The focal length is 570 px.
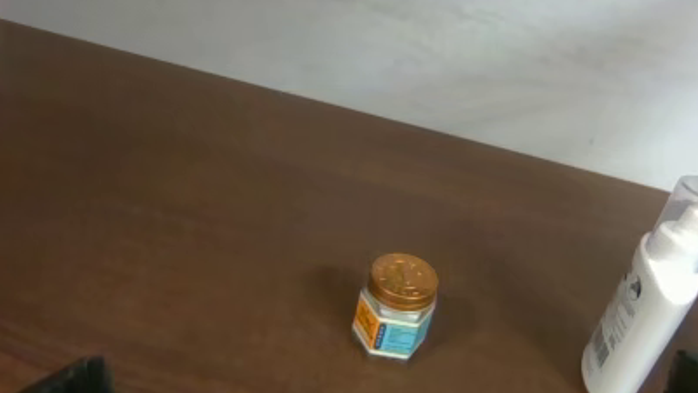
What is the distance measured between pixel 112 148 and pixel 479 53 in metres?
0.36

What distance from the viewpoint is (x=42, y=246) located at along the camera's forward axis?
367 millimetres

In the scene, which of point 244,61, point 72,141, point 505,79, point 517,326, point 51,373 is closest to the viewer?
point 51,373

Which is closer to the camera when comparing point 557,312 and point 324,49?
point 557,312

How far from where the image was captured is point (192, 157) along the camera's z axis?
1.604 ft

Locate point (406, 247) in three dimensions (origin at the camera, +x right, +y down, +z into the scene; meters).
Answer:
(0.044, 0.038, 0.424)

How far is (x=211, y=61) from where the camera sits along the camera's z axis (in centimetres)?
65.1

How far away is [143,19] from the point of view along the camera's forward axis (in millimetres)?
647

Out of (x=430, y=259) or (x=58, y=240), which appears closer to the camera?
(x=58, y=240)

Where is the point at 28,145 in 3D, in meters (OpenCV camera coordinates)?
(-0.252, -0.041, 0.465)

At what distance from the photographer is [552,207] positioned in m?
0.52

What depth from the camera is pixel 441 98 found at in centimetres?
60.6

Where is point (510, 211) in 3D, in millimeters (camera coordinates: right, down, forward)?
(145, 13, 496)

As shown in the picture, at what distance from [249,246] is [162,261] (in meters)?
0.06

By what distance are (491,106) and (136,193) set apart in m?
0.36

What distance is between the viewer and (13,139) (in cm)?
47.0

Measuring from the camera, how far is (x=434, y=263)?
0.41m

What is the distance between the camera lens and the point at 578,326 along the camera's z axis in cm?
37.7

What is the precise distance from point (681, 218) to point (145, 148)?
15.93 inches

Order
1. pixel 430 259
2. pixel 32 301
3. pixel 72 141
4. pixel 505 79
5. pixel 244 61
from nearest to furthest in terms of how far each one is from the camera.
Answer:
1. pixel 32 301
2. pixel 430 259
3. pixel 72 141
4. pixel 505 79
5. pixel 244 61

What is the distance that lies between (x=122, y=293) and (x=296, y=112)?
0.31 meters

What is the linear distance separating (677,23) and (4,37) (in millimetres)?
709

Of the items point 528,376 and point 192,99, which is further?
point 192,99
